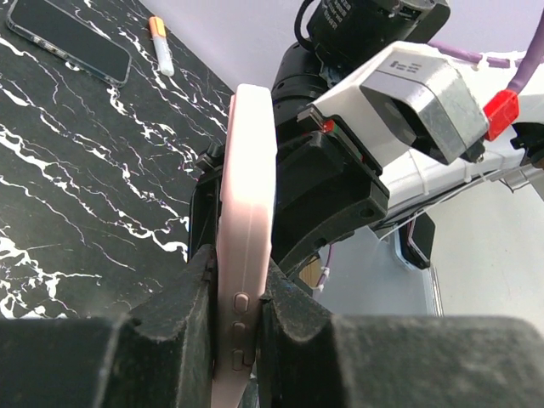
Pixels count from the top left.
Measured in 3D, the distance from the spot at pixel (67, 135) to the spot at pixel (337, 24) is 32.4 centimeters.
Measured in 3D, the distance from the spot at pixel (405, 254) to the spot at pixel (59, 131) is 74.8 centimeters.
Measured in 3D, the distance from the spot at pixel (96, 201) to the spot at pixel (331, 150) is 30.3 centimeters.
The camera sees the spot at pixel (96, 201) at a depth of 38.8 centimeters.
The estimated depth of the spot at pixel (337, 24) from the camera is 22.0 centimeters.
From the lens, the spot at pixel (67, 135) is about 39.8 centimeters away.
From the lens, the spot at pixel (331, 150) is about 18.2 centimeters away.
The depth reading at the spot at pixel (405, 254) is 86.8 centimeters.
